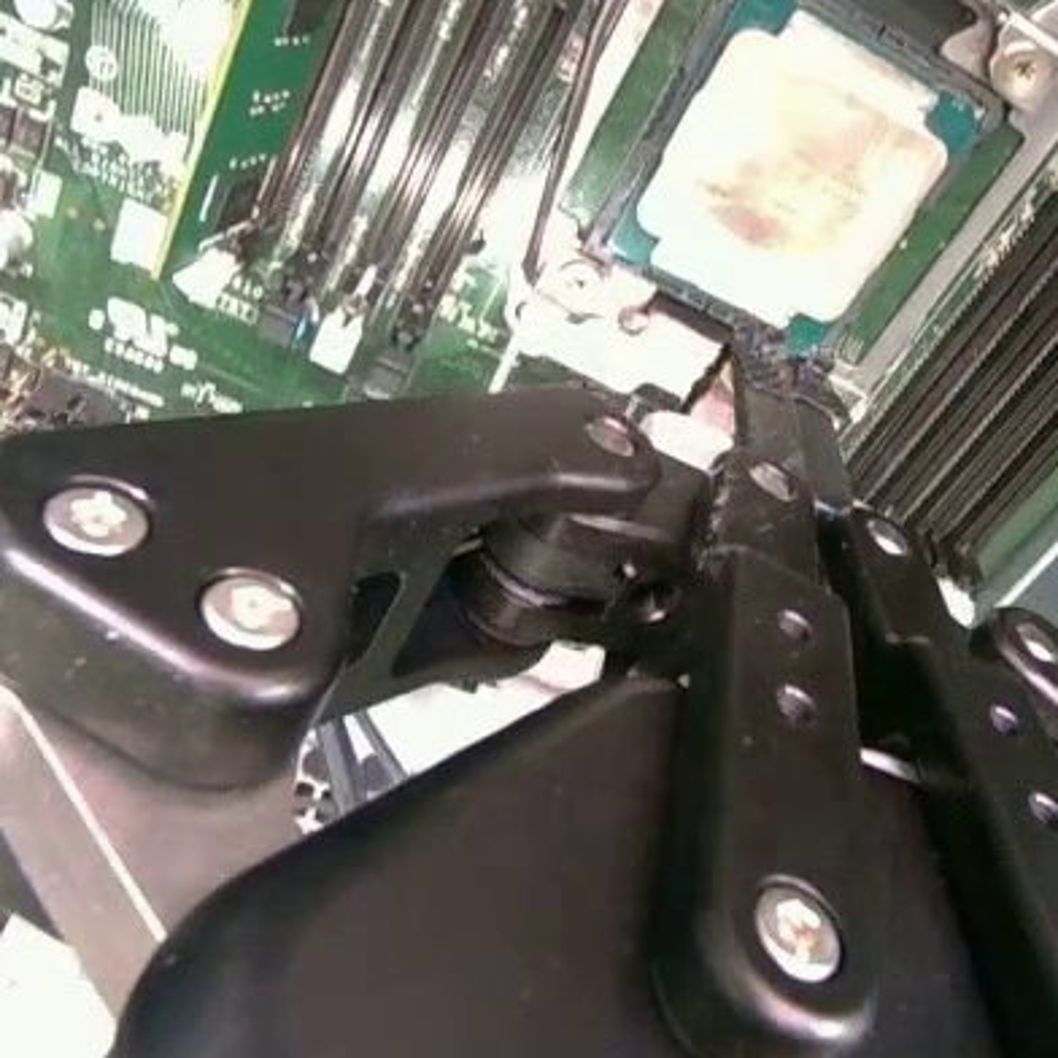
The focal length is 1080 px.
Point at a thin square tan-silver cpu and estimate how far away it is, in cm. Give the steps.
Location: (792, 160)
Edges: (715, 295), (869, 51)
Span in pixels = sqrt((869 - 715)^2 + (295 - 51)^2) = 289 px
Physical span: about 4.8 cm
Distance = focal length * physical span / span in pixels = 1080 * 4.8 / 289 = 17.9 cm
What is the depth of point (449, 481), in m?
0.09
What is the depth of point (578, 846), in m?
0.07
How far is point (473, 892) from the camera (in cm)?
6.2
